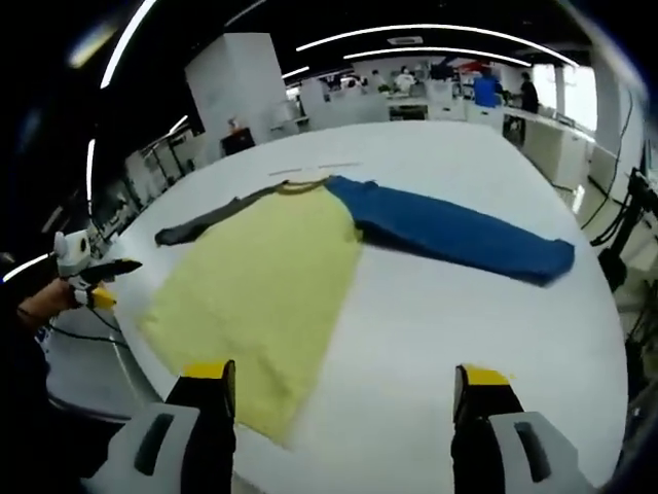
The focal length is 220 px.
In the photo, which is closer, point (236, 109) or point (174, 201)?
point (174, 201)

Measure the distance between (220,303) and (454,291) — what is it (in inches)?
10.51

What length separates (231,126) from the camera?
2.27 meters

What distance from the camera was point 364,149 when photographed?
1.745 feet

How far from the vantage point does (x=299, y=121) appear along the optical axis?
2401 mm

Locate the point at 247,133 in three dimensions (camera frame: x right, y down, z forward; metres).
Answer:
(-1.224, -1.722, 2.298)

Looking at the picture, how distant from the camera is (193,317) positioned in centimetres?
23.9

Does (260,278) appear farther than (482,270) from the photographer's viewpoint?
Yes

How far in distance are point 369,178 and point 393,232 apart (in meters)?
0.19

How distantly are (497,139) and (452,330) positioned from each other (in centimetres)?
67.3

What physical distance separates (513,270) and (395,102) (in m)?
2.41

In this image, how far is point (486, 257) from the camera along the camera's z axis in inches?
7.73

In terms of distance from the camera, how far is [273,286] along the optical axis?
0.24 meters

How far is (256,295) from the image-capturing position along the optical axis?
0.24 m

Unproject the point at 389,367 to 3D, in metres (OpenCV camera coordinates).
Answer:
(0.038, 0.081, 0.156)

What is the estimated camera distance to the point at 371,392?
14.5 cm

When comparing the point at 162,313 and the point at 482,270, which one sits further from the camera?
the point at 162,313

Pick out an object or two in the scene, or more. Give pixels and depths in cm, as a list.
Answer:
- blue sleeve (452, 235): 23.0 cm
